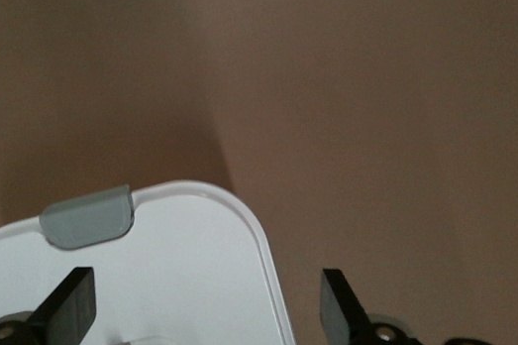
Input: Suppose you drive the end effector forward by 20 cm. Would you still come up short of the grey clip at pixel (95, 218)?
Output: no
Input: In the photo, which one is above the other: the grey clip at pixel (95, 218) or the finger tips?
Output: the grey clip at pixel (95, 218)
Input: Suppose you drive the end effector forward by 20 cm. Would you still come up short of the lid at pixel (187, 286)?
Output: no
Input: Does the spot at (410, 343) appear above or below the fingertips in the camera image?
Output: below
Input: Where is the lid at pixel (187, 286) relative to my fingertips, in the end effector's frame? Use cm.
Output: 2.1 cm to the left; 4.7 cm down; 10.3 cm forward
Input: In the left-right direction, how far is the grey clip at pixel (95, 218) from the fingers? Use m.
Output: 0.084 m to the left
